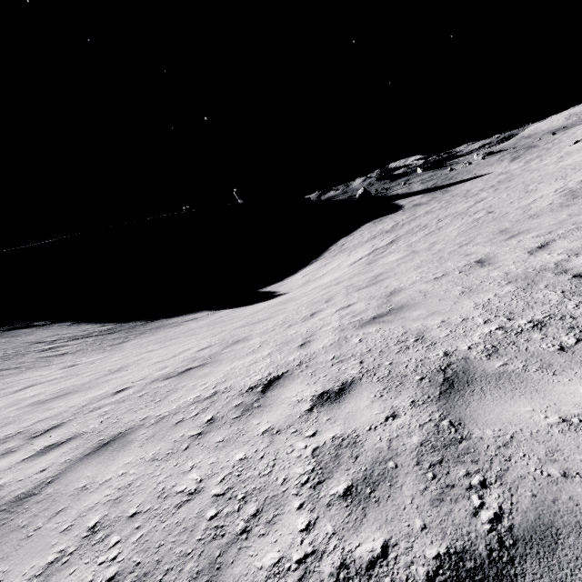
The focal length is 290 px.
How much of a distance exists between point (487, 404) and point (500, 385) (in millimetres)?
287

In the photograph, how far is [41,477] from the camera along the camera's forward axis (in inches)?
131

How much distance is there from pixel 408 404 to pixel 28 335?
33796 millimetres

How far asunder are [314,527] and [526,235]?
8.80 metres

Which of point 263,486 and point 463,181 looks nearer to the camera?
point 263,486

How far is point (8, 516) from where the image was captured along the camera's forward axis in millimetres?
2787

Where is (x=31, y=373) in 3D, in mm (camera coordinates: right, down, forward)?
(-11933, 3783, 13375)

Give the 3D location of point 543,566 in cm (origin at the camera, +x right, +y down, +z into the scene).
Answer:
(105, 115, 121)

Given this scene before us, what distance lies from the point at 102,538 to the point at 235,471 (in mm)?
1034

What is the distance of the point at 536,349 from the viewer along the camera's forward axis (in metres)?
2.71

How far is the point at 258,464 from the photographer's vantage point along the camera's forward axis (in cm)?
240

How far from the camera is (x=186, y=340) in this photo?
11.5 m

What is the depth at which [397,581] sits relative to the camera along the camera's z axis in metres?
1.32

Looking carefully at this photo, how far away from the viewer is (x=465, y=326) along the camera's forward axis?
366 cm

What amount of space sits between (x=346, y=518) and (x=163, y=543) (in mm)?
1255

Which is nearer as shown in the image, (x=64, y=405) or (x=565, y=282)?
(x=565, y=282)

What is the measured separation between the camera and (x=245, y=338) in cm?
785

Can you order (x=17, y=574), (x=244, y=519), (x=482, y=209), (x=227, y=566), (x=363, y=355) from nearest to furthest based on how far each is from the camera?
(x=227, y=566)
(x=244, y=519)
(x=17, y=574)
(x=363, y=355)
(x=482, y=209)

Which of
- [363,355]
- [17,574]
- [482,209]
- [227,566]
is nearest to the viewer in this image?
[227,566]

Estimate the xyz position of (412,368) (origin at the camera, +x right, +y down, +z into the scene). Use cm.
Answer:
(129, 83, 309)

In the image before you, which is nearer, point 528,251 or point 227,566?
point 227,566

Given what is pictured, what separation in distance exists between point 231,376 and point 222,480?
251cm

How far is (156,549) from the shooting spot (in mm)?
1907
